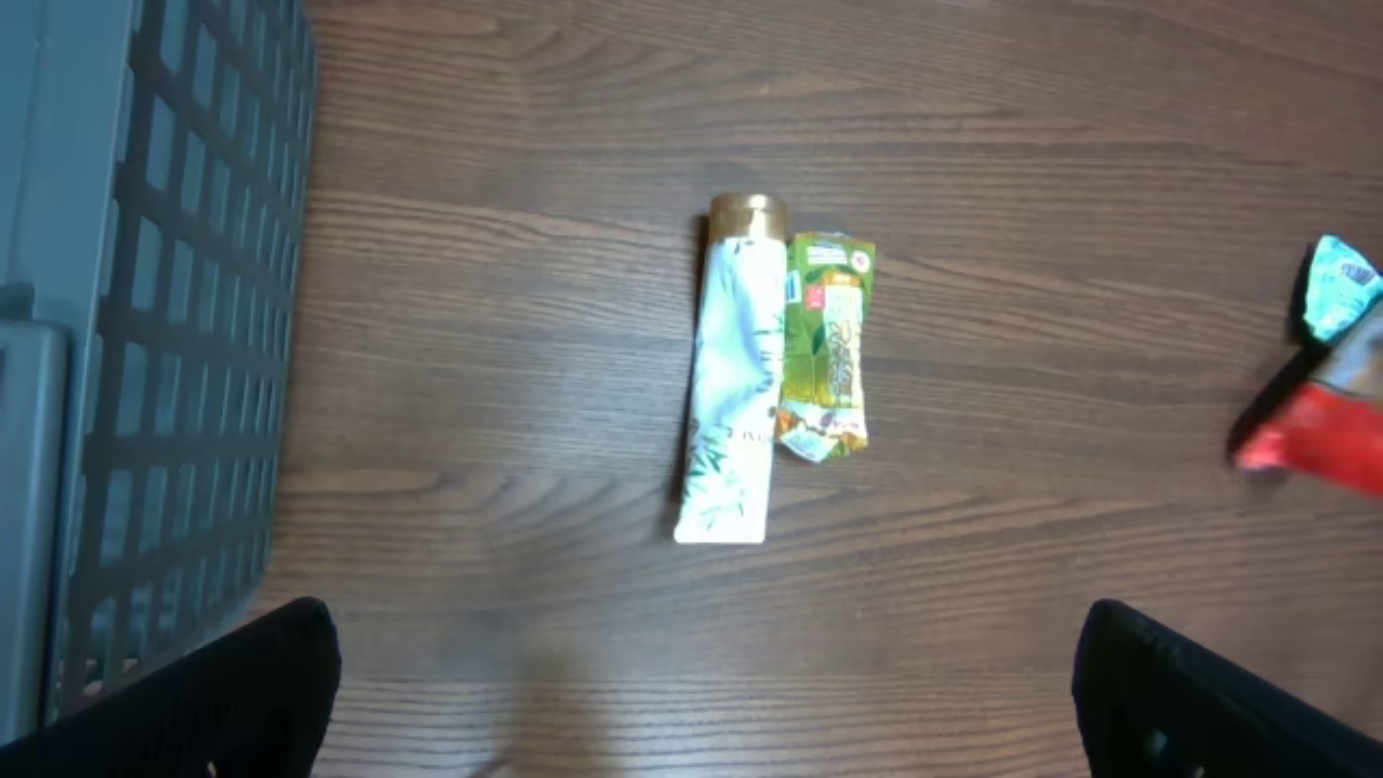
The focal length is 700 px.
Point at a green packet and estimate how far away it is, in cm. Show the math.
Pixel: (824, 433)
Edge pixels: (821, 461), (829, 234)
Size in pixels = √((829 − 821)² + (461 − 234)²) = 227 px
Real size ≈ 14.0 cm
Depth = focal length × real size ÷ size in pixels = 700 × 14.0 ÷ 227 = 43.2 cm
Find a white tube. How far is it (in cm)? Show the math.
Pixel: (737, 368)
Edge pixels: (719, 541), (756, 195)
Size in pixels = √((756 − 719)² + (541 − 195)²) = 348 px
Real size ≈ 20.8 cm
Depth = focal length × real size ÷ size in pixels = 700 × 20.8 ÷ 348 = 41.8 cm
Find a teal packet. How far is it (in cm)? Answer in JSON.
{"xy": [1343, 277], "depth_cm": 54.6}
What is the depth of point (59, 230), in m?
0.157
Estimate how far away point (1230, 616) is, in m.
0.527
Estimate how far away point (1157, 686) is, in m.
0.073
